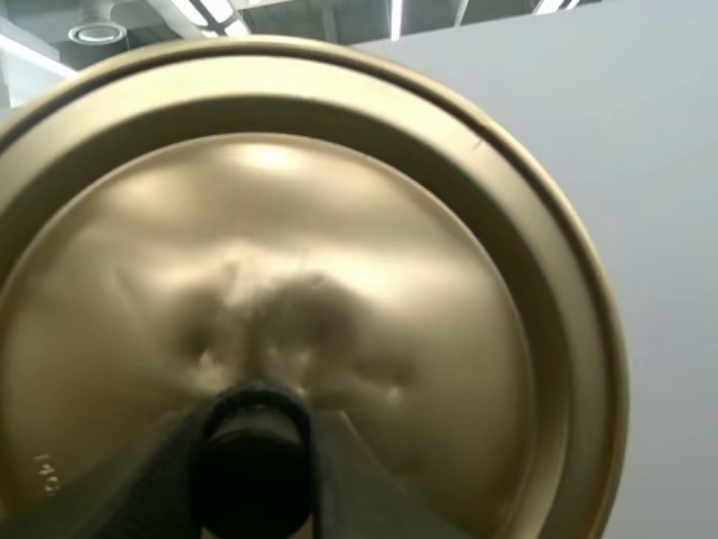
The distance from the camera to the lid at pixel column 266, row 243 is 0.153m.
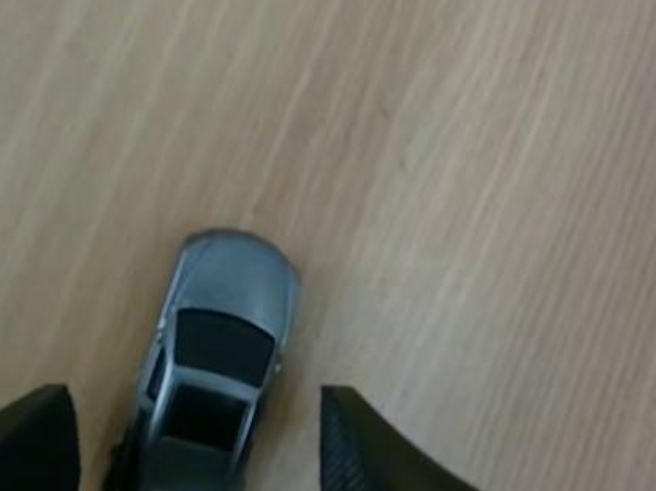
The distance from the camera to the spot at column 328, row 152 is 0.143m.
